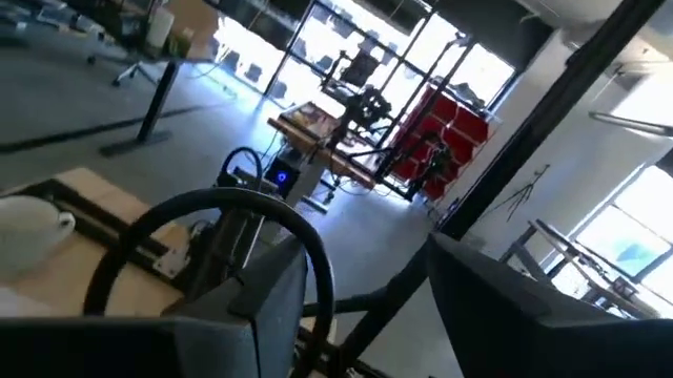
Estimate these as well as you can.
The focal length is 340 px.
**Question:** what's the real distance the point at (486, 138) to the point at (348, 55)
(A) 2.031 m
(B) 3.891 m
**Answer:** (A) 2.031 m

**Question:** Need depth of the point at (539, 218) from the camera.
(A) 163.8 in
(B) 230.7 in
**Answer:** (A) 163.8 in

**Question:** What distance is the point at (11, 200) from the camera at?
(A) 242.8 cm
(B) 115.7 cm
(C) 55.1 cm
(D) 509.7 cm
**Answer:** (C) 55.1 cm

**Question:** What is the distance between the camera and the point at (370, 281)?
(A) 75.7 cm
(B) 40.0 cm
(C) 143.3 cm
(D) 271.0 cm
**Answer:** (D) 271.0 cm

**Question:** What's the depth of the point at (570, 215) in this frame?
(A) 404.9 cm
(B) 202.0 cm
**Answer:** (A) 404.9 cm

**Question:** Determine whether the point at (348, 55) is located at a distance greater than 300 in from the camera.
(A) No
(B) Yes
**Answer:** (A) No

